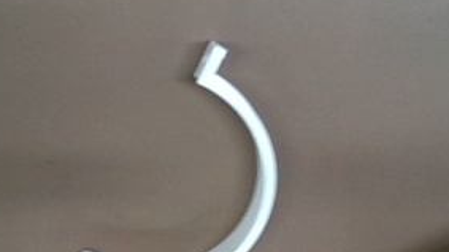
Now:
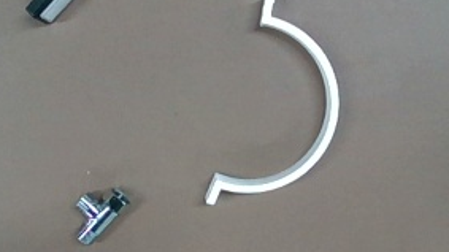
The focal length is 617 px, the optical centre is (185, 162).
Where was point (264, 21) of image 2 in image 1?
[201, 78]
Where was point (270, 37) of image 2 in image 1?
[204, 96]
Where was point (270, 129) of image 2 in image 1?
[171, 213]
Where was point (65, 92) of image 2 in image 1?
out of view
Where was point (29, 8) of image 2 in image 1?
out of view
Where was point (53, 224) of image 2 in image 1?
out of view
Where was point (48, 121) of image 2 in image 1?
out of view
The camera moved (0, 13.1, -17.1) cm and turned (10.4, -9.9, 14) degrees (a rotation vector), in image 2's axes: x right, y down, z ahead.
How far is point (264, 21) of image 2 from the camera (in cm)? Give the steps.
Same point in image 1: (201, 78)
Lens distortion: small
Corrected for the turn = (201, 78) rotated by (-10.4, 9.9, -14) degrees = (300, 175)
Disparity in y = 175 - 21 = 154 px
Pixels from centre = 175 - 162 = 13 px
Depth = (focal length * move down - pixels from centre * move ahead) / disparity = (617 * 13.1 - 13 * (-17.1)) / 154 = (8082.7 - (-222.3)) / 154 = 8305 / 154 = 53.9 cm
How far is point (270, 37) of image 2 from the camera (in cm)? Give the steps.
Same point in image 1: (204, 96)
Lens distortion: small
Corrected for the turn = (204, 96) rotated by (-10.4, 9.9, -14) degrees = (308, 191)
Disparity in y = 191 - 37 = 154 px
Pixels from centre = 191 - 162 = 29 px
Depth = (focal length * move down - pixels from centre * move ahead) / disparity = (617 * 13.1 - 29 * (-17.1)) / 154 = (8082.7 - (-495.9)) / 154 = 8578.6 / 154 = 55.7 cm
